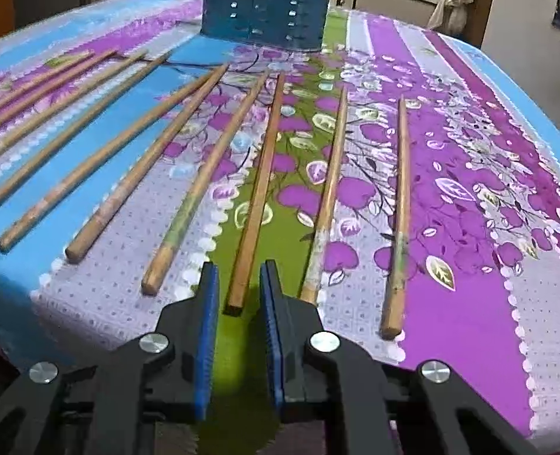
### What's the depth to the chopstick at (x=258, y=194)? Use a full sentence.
In this image, the depth of the chopstick at (x=258, y=194) is roughly 17.3 cm.

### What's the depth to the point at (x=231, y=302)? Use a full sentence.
In this image, the depth of the point at (x=231, y=302) is roughly 12.5 cm.

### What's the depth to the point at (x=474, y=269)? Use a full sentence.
In this image, the depth of the point at (x=474, y=269) is roughly 15.8 cm.

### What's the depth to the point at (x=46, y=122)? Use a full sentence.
In this image, the depth of the point at (x=46, y=122) is roughly 20.1 cm.

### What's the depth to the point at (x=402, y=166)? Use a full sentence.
In this image, the depth of the point at (x=402, y=166) is roughly 20.5 cm.

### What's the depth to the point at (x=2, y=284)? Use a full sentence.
In this image, the depth of the point at (x=2, y=284) is roughly 11.5 cm.

